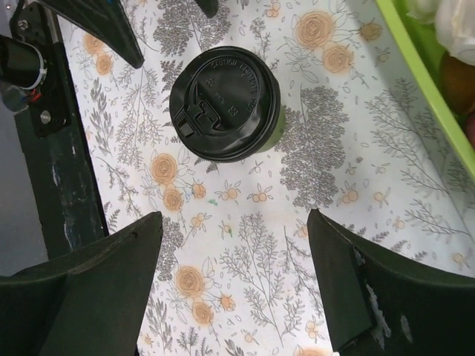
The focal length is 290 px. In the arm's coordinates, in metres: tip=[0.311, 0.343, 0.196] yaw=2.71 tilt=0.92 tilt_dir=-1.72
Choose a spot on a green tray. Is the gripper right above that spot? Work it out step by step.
Green tray: at (429, 55)
Where the gripper would land: (293, 198)
Offset right in the image: about 0.122 m
Offset up in the image: about 0.129 m
Image right, in the arm's axes = (cos(yaw), sin(yaw)) = (cos(2.71), sin(2.71)) = (-0.908, 0.418)
Image up, in the arm's axes = (-sin(yaw), cos(yaw)) = (-0.418, -0.908)
Move = offset right * image right + offset up * image up = 0.122 * (-0.908, 0.418) + 0.129 * (-0.418, -0.908) = (-0.165, -0.066) m
Target = tip + move = (0.311, 0.343) + (-0.165, -0.066) = (0.146, 0.277) m
Distance to move = sqrt((-0.165)^2 + (-0.066)^2) = 0.178 m
Lined up (within 0.02 m)? 0.178 >= 0.02, so no
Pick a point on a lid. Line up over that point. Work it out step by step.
Lid: at (225, 96)
Where the gripper would land: (293, 198)
Offset right in the image: about -0.031 m
Offset up in the image: about 0.082 m
Image right, in the arm's axes = (cos(yaw), sin(yaw)) = (cos(2.71), sin(2.71)) = (-0.908, 0.418)
Image up, in the arm's axes = (-sin(yaw), cos(yaw)) = (-0.418, -0.908)
Move = offset right * image right + offset up * image up = -0.031 * (-0.908, 0.418) + 0.082 * (-0.418, -0.908) = (-0.006, -0.087) m
Target = tip + move = (0.311, 0.343) + (-0.006, -0.087) = (0.305, 0.256) m
Distance to move = sqrt((-0.006)^2 + (-0.087)^2) = 0.087 m
Lined up before moving (within 0.02 m)? 0.087 >= 0.02, so no
